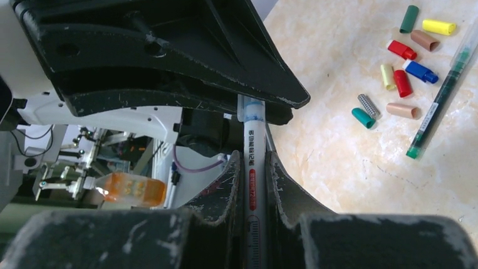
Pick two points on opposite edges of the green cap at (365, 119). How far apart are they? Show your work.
Real size: about 3.0 cm
Edges: (354, 109), (372, 125)
Size in pixels = sqrt((372 - 354)^2 + (125 - 109)^2) = 24 px
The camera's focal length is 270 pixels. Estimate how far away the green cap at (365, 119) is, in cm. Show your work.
Distance = focal length * real size / size in pixels = 270 * 3.0 / 24 = 33.8 cm
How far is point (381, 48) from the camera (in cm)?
33.9
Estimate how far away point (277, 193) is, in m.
0.09
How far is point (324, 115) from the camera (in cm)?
38.7
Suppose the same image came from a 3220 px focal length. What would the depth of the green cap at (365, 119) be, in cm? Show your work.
Distance = focal length * real size / size in pixels = 3220 * 3.0 / 24 = 402.5 cm
